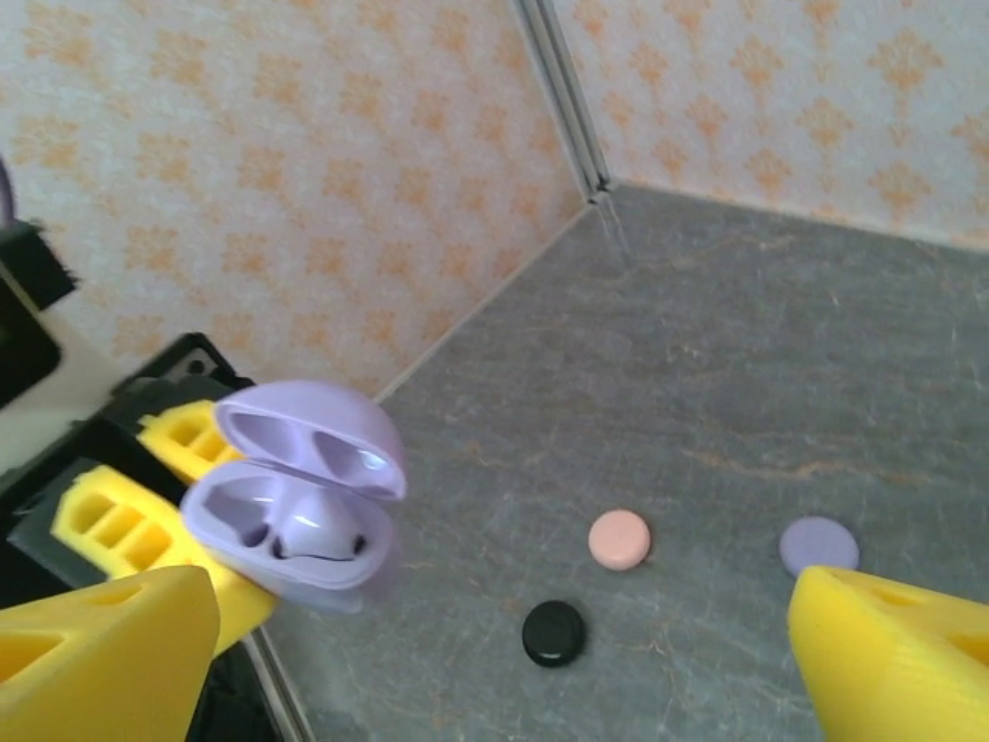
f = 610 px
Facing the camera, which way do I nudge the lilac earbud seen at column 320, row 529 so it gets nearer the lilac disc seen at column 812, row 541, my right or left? left
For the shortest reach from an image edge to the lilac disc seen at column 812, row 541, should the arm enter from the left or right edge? right
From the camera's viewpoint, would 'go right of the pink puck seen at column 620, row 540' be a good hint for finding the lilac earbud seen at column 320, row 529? no
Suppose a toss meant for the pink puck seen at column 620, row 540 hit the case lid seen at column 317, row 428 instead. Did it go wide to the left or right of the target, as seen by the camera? left
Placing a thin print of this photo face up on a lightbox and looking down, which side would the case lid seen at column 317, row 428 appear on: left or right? left
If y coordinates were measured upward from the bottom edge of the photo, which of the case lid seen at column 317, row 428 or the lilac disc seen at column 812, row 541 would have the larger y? the case lid
